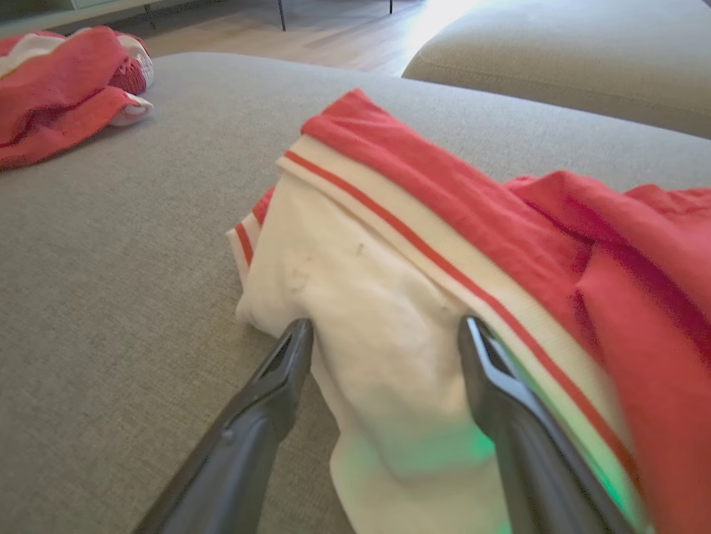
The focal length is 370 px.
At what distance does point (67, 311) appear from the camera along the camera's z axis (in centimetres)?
15.5

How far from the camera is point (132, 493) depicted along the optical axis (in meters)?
0.112

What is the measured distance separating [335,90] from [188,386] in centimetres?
26.4

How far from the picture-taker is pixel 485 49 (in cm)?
51.0

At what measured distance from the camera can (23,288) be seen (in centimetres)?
16.6

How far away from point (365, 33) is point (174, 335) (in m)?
1.996

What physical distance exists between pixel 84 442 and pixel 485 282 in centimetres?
13.9

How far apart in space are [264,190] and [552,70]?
18.21 inches

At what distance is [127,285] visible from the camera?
0.532ft

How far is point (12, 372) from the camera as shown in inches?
5.54

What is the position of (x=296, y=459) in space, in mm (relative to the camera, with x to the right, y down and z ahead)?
(-18, 59, 113)

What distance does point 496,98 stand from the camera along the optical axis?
0.301 metres

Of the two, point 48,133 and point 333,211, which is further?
point 48,133

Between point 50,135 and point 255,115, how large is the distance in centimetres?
12.9

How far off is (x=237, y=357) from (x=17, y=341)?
9.2cm

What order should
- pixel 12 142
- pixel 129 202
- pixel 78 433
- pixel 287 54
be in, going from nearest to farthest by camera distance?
pixel 78 433 → pixel 129 202 → pixel 12 142 → pixel 287 54

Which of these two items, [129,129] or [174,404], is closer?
[174,404]

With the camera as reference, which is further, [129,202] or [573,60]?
[573,60]

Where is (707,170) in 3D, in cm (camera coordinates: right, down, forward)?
(22.7, -6.2, 21.6)

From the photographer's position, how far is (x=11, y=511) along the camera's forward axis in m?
0.110

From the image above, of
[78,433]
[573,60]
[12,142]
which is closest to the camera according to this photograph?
[78,433]

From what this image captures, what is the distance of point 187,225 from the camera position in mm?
185

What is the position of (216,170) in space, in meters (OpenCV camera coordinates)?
(-0.080, -0.056, 0.217)
